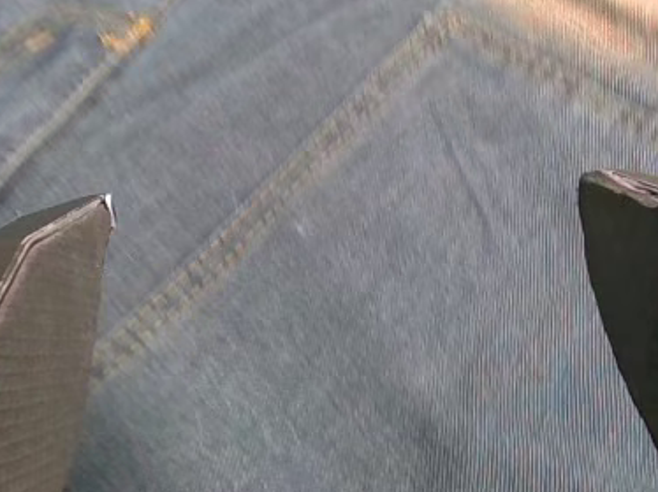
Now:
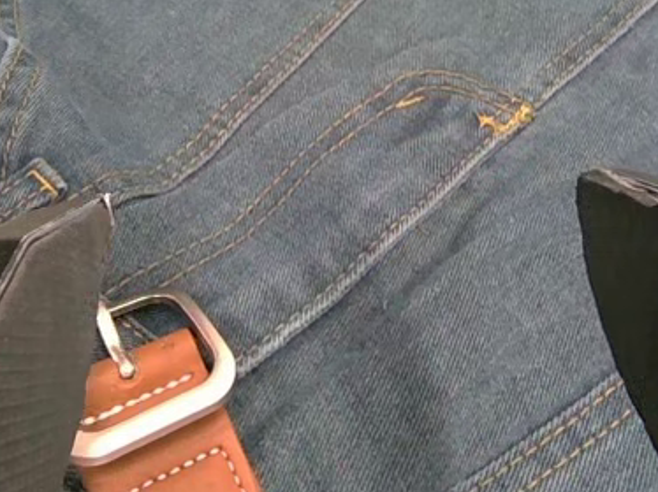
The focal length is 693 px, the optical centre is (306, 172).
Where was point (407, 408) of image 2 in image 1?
hidden
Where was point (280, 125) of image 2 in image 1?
out of view
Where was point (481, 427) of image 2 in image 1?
[98, 287]
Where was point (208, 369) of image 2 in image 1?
out of view
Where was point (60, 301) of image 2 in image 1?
on the gripper
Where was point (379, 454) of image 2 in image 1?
hidden
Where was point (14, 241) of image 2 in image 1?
on the gripper
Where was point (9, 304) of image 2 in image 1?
on the gripper
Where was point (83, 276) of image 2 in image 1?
on the gripper
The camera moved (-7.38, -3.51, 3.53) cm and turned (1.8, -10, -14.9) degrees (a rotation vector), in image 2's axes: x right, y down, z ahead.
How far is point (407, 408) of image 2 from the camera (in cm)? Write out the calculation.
Match in image 1: hidden, so can't triangulate
Estimated depth ≈ 16.9 cm
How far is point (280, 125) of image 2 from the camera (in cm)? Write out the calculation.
Match in image 1: out of view, so can't triangulate
Estimated depth ≈ 22.8 cm
